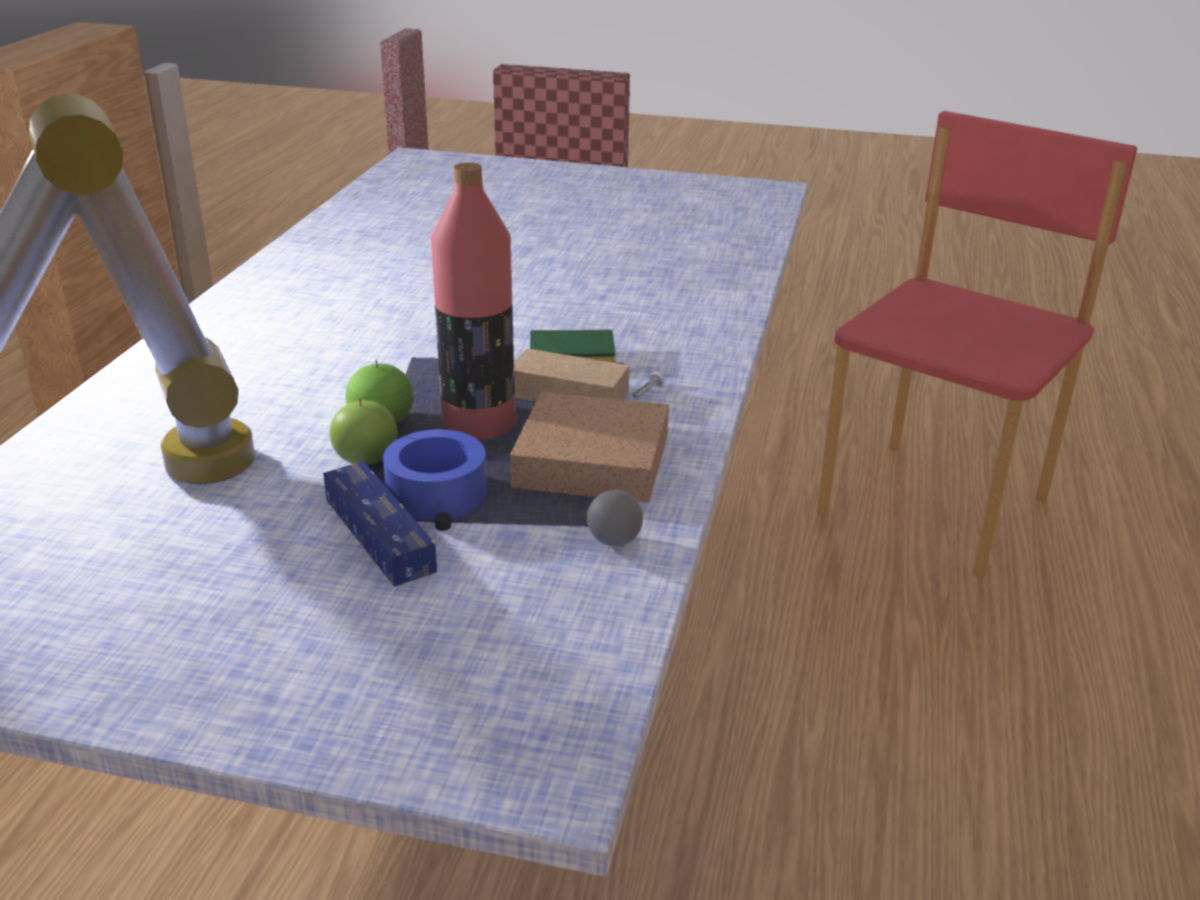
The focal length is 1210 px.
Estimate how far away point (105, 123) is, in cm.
111.6
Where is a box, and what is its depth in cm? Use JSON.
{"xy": [568, 376], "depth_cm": 146.6}
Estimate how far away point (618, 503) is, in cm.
119.8
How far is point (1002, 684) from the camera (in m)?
2.308
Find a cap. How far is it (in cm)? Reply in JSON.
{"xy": [443, 521], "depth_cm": 124.2}
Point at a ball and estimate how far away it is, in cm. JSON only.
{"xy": [615, 518], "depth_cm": 119.3}
